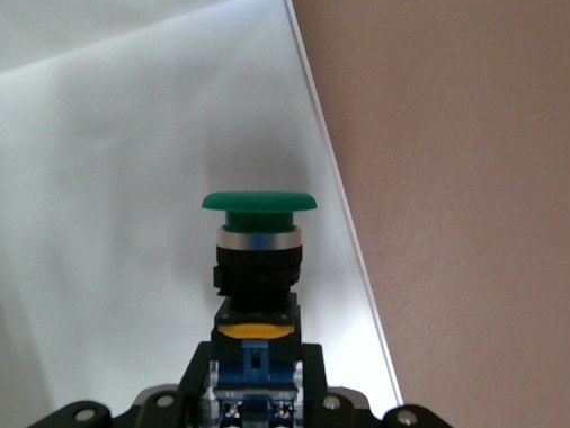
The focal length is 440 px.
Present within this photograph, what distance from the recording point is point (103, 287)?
21.0cm

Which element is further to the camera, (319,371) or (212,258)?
(212,258)

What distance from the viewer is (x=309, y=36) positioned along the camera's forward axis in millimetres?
266

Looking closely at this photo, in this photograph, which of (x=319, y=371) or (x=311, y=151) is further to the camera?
(x=311, y=151)

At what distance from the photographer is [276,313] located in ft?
0.460

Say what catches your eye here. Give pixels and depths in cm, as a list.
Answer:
- green-capped button [258,267]: 14.1 cm

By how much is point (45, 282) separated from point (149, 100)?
10.1 cm

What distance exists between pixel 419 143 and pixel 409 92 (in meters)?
0.031

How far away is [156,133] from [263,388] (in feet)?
0.413

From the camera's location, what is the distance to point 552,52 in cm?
25.4

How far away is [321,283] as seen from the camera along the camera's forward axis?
200mm

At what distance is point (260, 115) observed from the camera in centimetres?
19.8

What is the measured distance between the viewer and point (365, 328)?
199mm

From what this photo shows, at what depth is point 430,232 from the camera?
267mm

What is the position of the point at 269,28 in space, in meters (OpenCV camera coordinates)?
(-0.007, -0.083, 0.195)

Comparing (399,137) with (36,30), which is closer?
(36,30)

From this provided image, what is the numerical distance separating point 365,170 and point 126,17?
0.154 m

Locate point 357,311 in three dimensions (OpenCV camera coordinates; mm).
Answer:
(33, 45, 199)
